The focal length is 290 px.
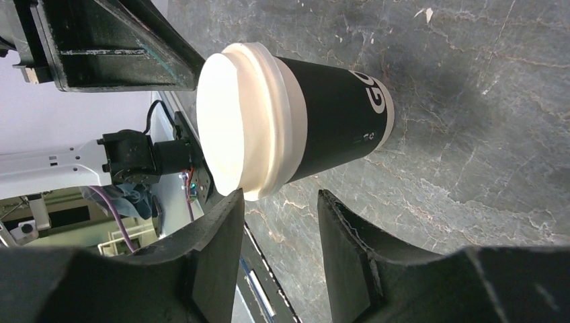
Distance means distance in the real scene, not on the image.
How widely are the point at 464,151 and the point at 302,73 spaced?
108 millimetres

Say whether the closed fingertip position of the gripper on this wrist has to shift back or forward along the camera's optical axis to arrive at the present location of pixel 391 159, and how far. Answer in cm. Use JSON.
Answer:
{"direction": "forward", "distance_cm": 6.4}

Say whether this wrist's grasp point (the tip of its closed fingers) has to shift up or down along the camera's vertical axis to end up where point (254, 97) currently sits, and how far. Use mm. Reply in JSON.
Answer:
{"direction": "up", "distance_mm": 45}

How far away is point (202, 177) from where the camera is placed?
0.521 m

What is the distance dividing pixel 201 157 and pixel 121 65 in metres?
0.341

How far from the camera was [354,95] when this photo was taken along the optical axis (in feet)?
0.566

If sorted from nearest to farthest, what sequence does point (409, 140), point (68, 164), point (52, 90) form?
point (409, 140) < point (68, 164) < point (52, 90)

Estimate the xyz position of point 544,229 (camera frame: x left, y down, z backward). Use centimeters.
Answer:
(-13.3, 3.4, -14.7)

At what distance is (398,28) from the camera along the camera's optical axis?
19.4 centimetres

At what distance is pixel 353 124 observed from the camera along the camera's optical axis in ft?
0.557

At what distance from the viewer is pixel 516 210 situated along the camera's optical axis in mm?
156

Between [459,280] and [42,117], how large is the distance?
877 mm

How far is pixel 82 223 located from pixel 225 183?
544.9cm

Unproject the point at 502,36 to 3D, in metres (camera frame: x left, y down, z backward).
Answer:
(-0.114, -0.066, -0.149)

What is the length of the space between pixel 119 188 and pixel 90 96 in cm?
27.9

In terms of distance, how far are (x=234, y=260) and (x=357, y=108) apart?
0.112 metres

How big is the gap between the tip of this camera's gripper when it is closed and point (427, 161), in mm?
107

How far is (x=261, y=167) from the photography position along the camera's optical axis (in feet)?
0.446

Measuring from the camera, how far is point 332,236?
0.097 m

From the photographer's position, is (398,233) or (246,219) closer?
(398,233)

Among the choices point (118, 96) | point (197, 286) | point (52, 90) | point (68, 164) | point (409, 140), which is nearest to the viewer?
point (197, 286)

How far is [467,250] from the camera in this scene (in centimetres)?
3.3

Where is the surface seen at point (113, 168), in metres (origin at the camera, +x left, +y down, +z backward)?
(0.264, 0.009, -0.449)

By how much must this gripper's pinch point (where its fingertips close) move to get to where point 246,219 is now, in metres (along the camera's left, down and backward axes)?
(0.053, 0.066, -0.277)

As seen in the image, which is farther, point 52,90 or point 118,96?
point 118,96

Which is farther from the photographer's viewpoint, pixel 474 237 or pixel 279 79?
pixel 474 237

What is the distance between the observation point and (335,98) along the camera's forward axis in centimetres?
15.9
